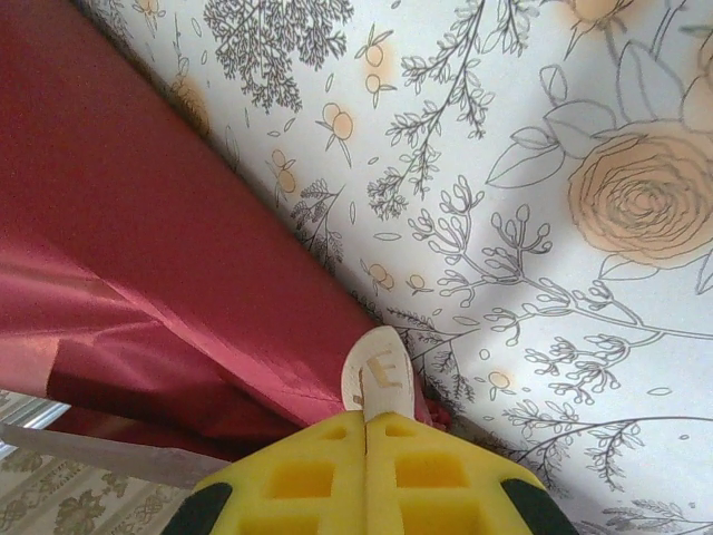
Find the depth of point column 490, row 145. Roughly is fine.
14 centimetres
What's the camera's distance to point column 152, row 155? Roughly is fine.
18 centimetres
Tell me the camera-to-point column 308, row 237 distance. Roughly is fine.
22 centimetres
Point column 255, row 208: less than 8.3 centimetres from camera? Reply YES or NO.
NO
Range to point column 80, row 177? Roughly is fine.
17 centimetres
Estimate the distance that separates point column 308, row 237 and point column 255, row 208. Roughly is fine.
3 centimetres
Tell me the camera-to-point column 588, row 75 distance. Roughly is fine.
11 centimetres
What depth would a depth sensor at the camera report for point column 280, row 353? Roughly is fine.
16 centimetres
